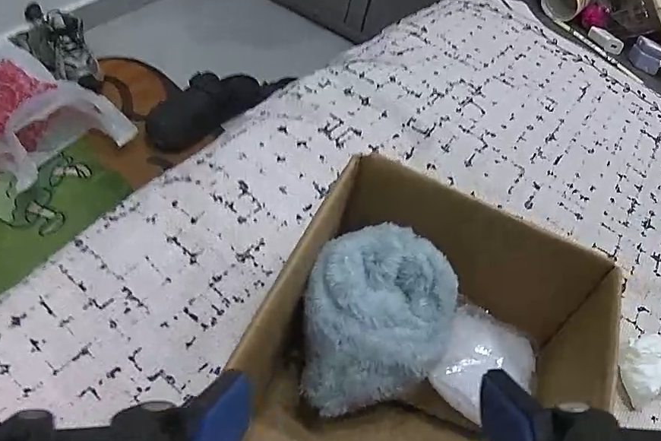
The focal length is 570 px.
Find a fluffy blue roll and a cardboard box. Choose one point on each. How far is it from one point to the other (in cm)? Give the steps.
Fluffy blue roll: pixel (383, 289), depth: about 26.5 cm
Cardboard box: pixel (539, 282), depth: about 30.0 cm
Offset across the image: about 8.7 cm
Depth offset = 30.0 - 26.5 = 3.5 cm
Total distance = sqrt(offset across the image^2 + depth offset^2) = sqrt(8.7^2 + 3.5^2) = 9.4 cm
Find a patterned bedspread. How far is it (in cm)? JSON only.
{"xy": [472, 93], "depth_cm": 51.1}
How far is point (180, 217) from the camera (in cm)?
34.5
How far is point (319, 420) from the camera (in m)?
0.288
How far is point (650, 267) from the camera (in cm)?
41.8
